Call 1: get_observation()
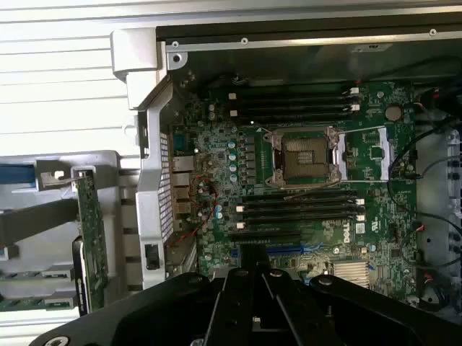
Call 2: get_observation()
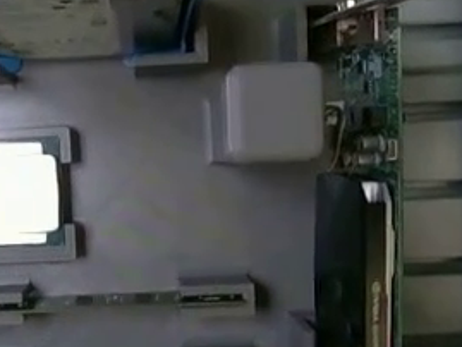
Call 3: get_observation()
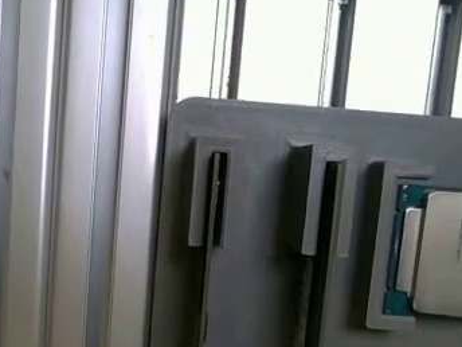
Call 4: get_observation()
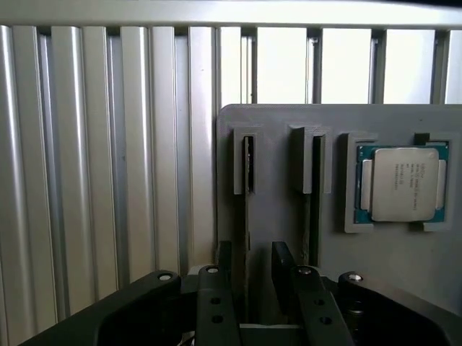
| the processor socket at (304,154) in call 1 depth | 35.9 cm |
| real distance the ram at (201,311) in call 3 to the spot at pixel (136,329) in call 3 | 4.0 cm |
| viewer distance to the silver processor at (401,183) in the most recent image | 15.9 cm |
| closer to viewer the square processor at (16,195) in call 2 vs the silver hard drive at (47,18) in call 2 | the silver hard drive |
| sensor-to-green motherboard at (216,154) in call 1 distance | 36.1 cm |
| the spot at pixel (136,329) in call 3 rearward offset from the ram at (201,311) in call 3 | 2.6 cm |
